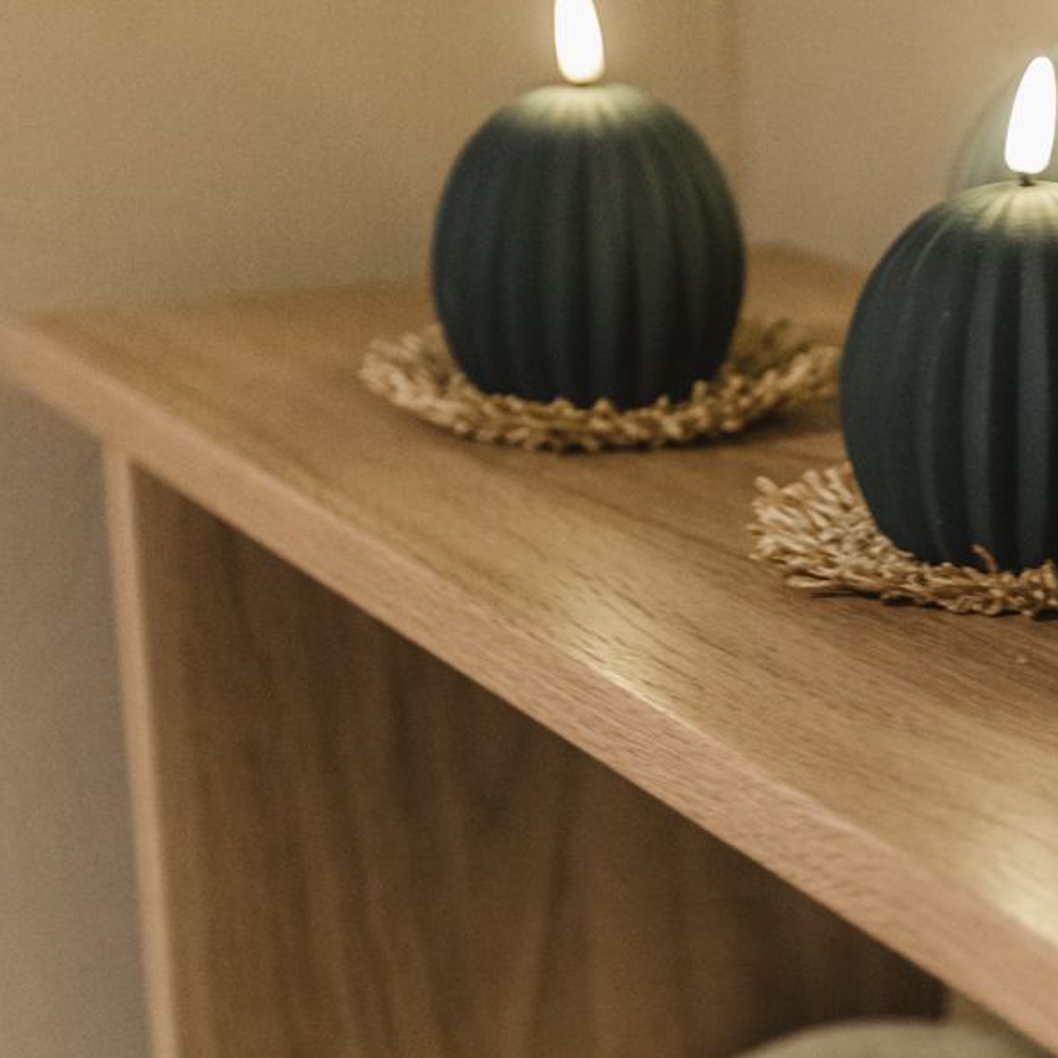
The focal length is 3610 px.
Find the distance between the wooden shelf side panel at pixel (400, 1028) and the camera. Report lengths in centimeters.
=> 103.7
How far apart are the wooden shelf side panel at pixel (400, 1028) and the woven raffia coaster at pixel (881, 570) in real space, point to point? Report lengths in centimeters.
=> 34.4
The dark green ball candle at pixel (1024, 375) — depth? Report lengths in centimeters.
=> 72.1
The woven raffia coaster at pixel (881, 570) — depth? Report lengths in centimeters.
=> 74.6
